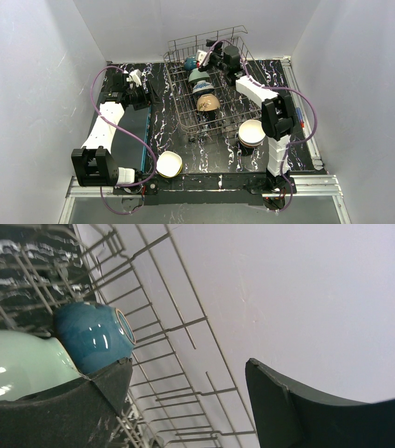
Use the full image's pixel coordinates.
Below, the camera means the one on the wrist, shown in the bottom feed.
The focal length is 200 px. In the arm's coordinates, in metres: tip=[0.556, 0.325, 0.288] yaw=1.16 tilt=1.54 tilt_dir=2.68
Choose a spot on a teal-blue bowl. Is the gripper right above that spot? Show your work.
Teal-blue bowl: pixel (93, 336)
Going straight down, the gripper lands at: (12, 415)
Gap right in the image ≈ 0.004 m
Gap up in the image ≈ 0.084 m
Image right, in the arm's axes = (cos(yaw), sin(yaw)) = (cos(1.16), sin(1.16)) = (0.399, 0.917)
Image up, in the arm's axes = (-sin(yaw), cos(yaw)) = (-0.917, 0.399)
Move = gap right * image right + gap up * image up = 0.004 * (0.399, 0.917) + 0.084 * (-0.917, 0.399) = (-0.075, 0.037) m
Goal = tip + move = (0.556, 0.325) + (-0.075, 0.037) = (0.481, 0.362) m
Distance to move = sqrt((-0.075)^2 + 0.037^2) = 0.084 m
Lined up (within 0.02 m)? 0.084 >= 0.02, so no
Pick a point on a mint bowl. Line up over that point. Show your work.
Mint bowl: pixel (28, 364)
Going straight down, the gripper lands at: (12, 415)
Gap right in the image ≈ -0.050 m (measured in the arm's xy plane; from this camera angle, the point appears right of the landing spot)
Gap up in the image ≈ 0.011 m
Image right, in the arm's axes = (cos(yaw), sin(yaw)) = (cos(1.16), sin(1.16)) = (0.399, 0.917)
Image up, in the arm's axes = (-sin(yaw), cos(yaw)) = (-0.917, 0.399)
Move = gap right * image right + gap up * image up = -0.050 * (0.399, 0.917) + 0.011 * (-0.917, 0.399) = (-0.030, -0.041) m
Goal = tip + move = (0.556, 0.325) + (-0.030, -0.041) = (0.526, 0.284) m
Distance to move = sqrt((-0.030)^2 + (-0.041)^2) = 0.051 m
Already lined up (within 0.02 m)? 0.051 >= 0.02, so no
